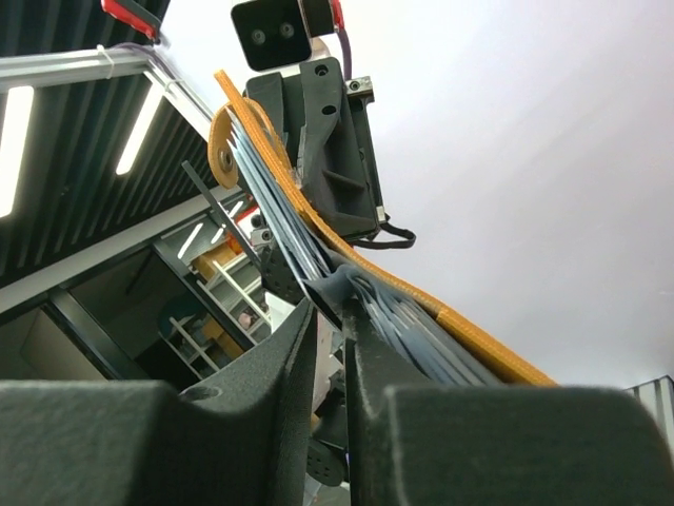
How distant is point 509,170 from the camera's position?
59.5 cm

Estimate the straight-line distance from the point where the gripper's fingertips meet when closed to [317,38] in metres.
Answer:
0.207

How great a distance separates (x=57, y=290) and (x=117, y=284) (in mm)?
584

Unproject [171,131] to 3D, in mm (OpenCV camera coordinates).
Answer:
(-1354, -997, 3734)

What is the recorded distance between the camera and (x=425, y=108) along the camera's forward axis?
0.614 metres

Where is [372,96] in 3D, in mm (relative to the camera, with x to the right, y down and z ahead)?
(22, -95, 275)

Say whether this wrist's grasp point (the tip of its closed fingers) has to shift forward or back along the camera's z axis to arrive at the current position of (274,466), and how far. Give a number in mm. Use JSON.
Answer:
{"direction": "back", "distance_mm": 81}

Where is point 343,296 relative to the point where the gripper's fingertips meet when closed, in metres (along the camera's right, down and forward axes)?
(0.004, -0.005, -0.010)

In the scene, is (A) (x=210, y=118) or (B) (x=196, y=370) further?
(B) (x=196, y=370)

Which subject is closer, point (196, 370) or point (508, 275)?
point (508, 275)

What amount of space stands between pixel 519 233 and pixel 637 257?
0.480ft

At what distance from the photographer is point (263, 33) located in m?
0.273

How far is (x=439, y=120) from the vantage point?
613 millimetres

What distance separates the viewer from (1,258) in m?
3.320

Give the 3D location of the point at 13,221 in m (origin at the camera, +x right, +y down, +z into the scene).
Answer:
(-2.183, -0.210, 3.095)

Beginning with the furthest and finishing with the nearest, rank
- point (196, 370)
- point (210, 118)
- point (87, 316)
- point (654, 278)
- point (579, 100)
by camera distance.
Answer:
point (196, 370), point (87, 316), point (210, 118), point (654, 278), point (579, 100)

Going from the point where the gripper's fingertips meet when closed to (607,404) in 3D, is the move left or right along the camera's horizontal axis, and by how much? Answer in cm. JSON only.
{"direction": "right", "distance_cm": 2.2}

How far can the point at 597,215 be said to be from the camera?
0.566 metres

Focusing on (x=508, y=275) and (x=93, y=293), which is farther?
(x=93, y=293)

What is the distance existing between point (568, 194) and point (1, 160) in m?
2.833

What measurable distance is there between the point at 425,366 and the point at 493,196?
1.814ft

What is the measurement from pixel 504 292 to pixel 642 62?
34.1cm

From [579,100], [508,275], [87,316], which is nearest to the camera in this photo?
[579,100]

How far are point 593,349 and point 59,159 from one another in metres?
3.240

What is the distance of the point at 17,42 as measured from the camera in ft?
7.078

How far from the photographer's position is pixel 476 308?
2.328 feet

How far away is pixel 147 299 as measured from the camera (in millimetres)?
4484
